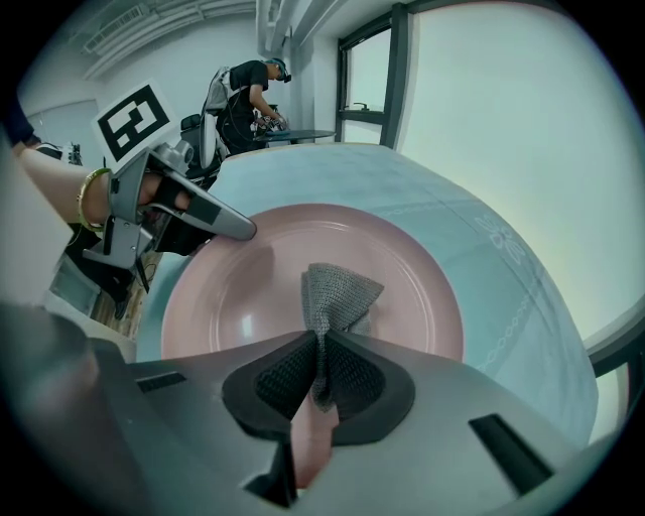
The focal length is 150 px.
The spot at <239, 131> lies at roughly 0.916 meters from the camera.
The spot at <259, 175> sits 0.355 meters from the camera.
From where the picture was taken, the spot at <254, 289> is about 0.150 meters away.
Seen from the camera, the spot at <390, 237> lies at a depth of 0.170 meters.
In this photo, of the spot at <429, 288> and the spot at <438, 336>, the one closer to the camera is the spot at <438, 336>.
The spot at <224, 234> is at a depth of 0.147 meters.
